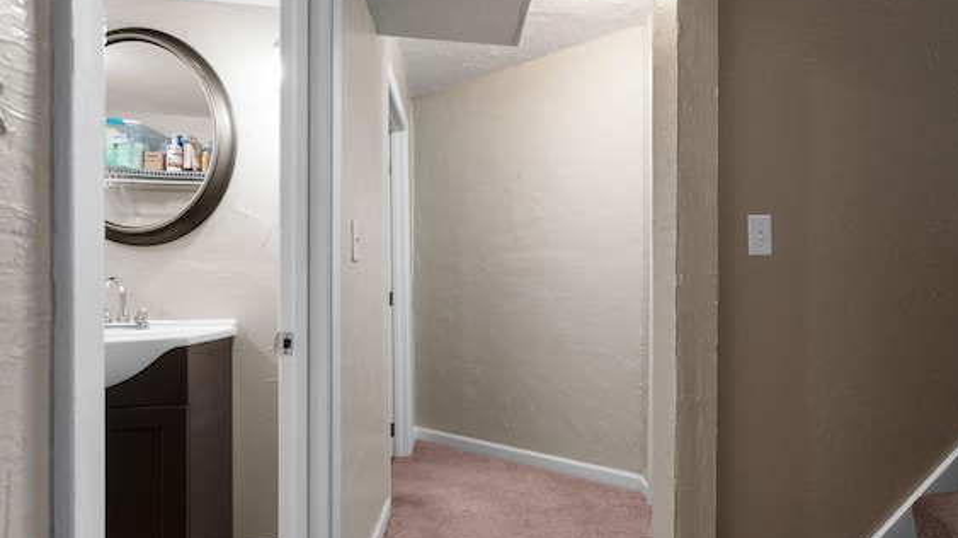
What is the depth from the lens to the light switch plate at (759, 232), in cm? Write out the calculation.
Edges: (759, 214), (759, 256)
Real size across the view: about 11.5 cm
Size in pixels = 256 - 214 = 42 px
Focal length: about 570 px
Distance = focal length * real size / size in pixels = 570 * 11.5 / 42 = 156.1 cm
